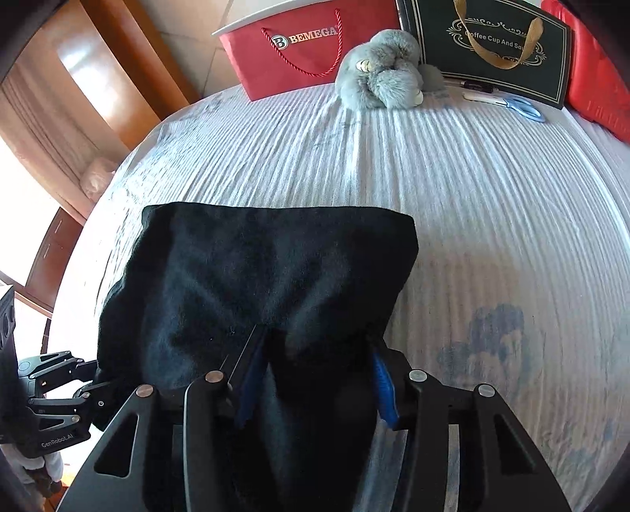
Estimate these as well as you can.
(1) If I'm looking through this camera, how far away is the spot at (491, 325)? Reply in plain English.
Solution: The spot at (491, 325) has a depth from the camera of 11.0 centimetres.
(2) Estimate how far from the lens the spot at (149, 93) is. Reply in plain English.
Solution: Measured from the camera, the spot at (149, 93) is 52.3 centimetres away.
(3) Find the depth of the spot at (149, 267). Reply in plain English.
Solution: The depth of the spot at (149, 267) is 16.8 centimetres.
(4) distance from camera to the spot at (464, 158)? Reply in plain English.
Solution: The photo places the spot at (464, 158) at a depth of 16.9 centimetres.
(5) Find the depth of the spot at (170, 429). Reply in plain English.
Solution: The depth of the spot at (170, 429) is 5.9 centimetres.
